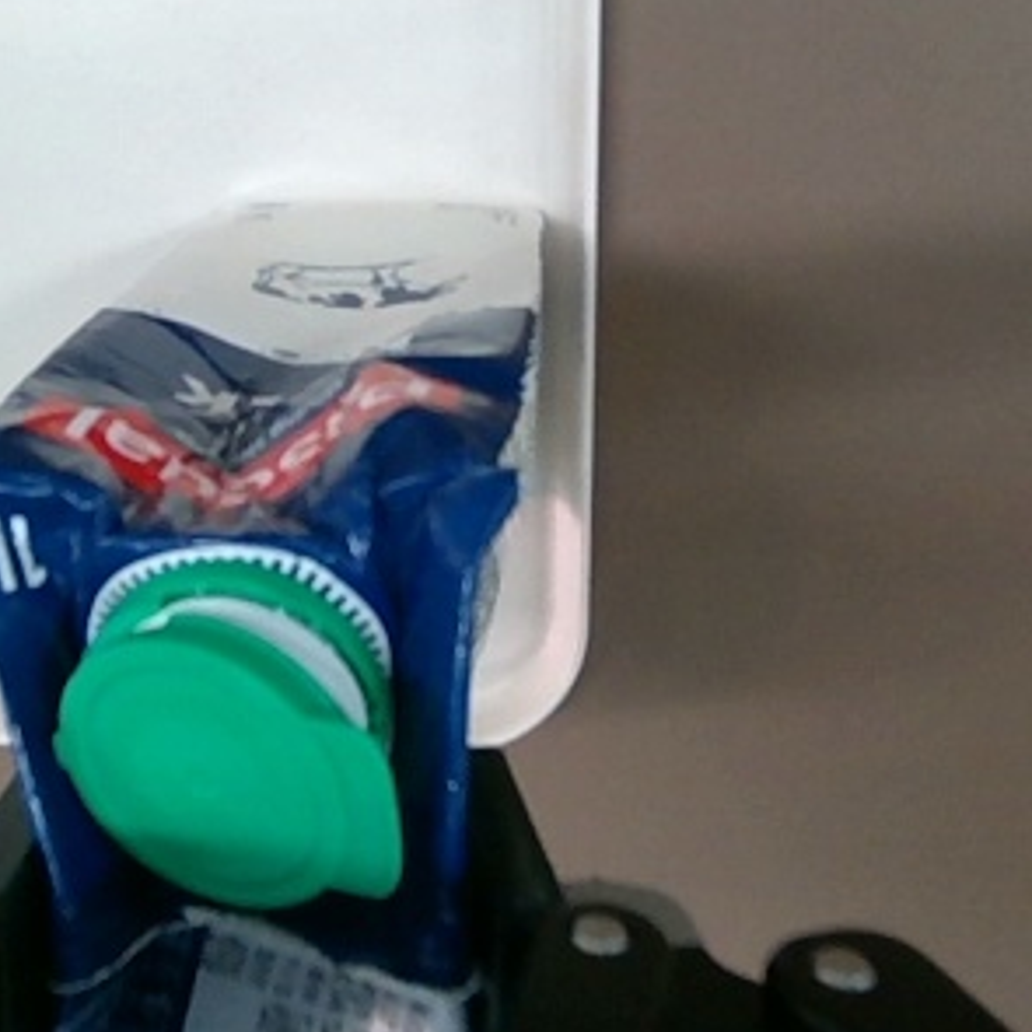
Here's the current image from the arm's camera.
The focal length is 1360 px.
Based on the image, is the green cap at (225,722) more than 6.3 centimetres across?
No
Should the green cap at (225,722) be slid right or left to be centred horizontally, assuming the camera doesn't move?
Right
